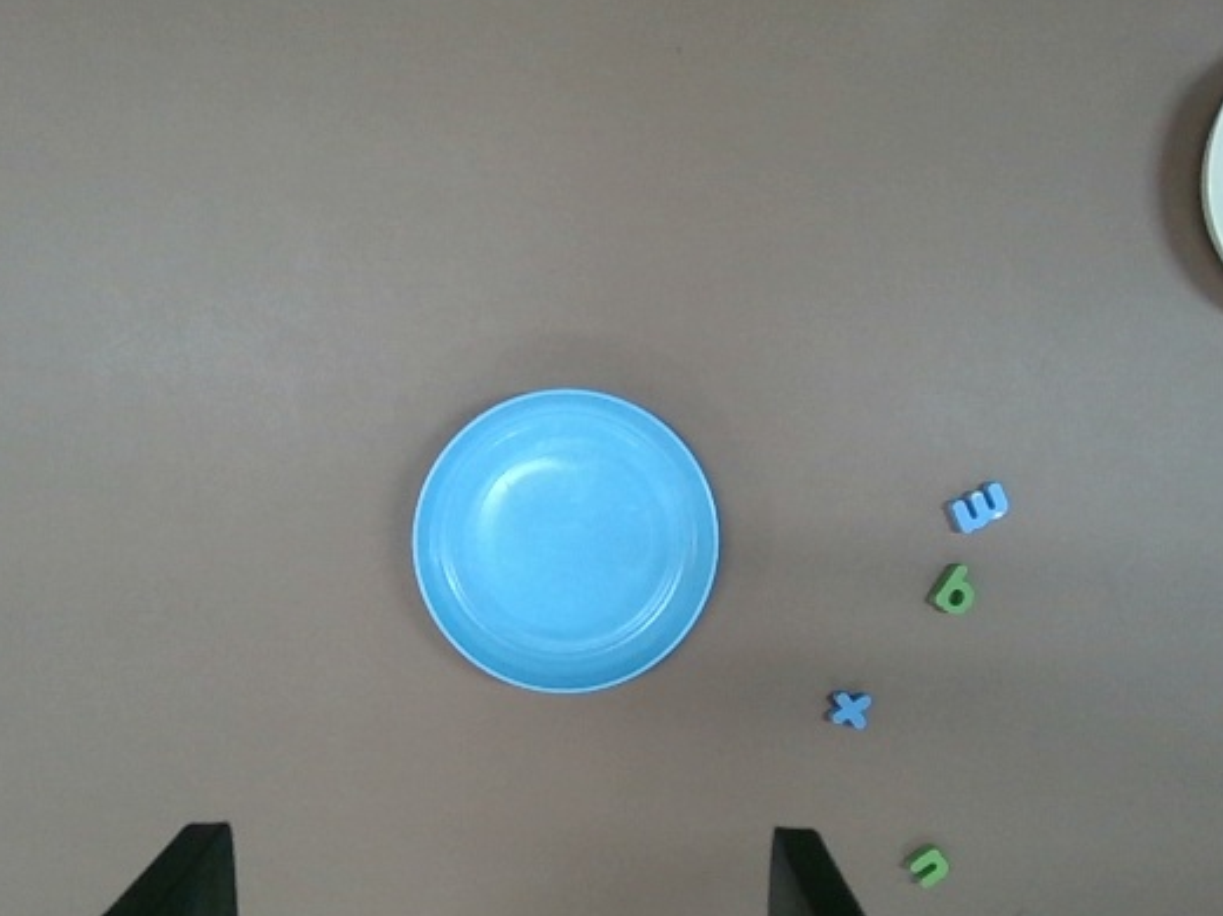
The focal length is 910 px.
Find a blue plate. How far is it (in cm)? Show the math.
Location: (566, 543)
Opposite edges: (411, 542), (719, 542)
Apparent span = 719 - 411 = 308 px
Real span ≈ 20.1 cm
Distance from the camera = focal length * real span / apparent span = 910 * 20.1 / 308 = 59.4 cm
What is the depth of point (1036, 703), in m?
0.649
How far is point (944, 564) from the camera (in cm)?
63.4
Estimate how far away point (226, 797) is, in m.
0.631
